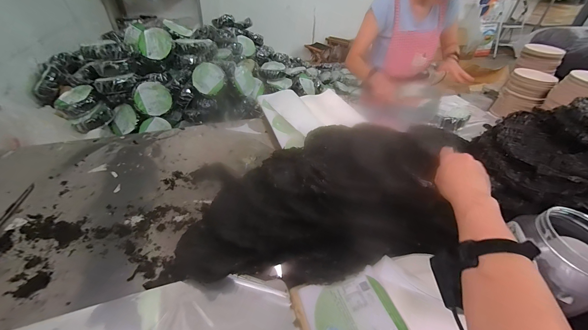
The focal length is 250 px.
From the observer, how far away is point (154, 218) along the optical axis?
0.597 meters

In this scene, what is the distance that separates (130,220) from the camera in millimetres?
590

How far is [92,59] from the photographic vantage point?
1.135 m

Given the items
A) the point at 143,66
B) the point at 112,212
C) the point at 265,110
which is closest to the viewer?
the point at 112,212

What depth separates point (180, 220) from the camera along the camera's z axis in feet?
1.976

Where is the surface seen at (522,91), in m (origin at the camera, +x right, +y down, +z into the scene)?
(0.952, -0.306, 1.037)

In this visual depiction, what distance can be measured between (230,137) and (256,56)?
1.086m

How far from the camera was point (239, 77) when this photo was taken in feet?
4.360

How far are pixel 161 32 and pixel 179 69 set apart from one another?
0.172 meters

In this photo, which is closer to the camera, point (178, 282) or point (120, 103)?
point (178, 282)

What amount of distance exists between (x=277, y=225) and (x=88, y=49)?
1278 millimetres

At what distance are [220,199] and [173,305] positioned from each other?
8.98 inches

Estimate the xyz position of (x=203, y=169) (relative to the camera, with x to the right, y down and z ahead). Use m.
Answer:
(-0.270, 0.014, 0.741)

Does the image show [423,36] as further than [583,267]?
Yes

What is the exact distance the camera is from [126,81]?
3.556ft

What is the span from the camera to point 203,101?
1.269 m

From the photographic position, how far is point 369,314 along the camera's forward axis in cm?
42.6

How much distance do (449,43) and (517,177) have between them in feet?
3.084

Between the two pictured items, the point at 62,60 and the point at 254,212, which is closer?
the point at 254,212

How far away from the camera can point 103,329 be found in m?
0.423

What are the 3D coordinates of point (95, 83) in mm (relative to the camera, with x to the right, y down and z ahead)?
(-876, -360, 1098)

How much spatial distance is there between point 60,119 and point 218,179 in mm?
866

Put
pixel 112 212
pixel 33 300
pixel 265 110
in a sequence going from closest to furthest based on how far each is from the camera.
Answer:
pixel 33 300, pixel 112 212, pixel 265 110
